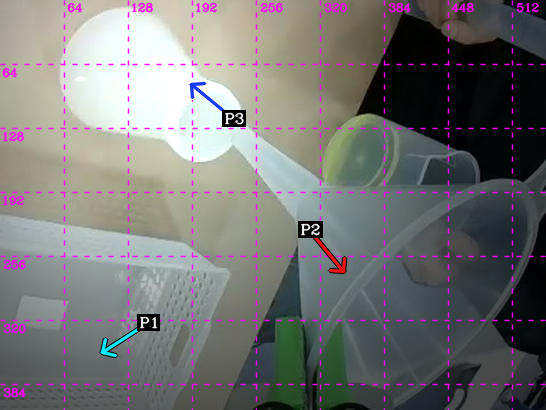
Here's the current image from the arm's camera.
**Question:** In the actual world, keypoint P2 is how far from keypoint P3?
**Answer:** 7.7 inches

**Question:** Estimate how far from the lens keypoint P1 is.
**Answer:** 21.0 inches

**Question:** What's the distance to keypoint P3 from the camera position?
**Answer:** 11.4 inches

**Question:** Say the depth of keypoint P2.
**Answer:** 5.0 inches

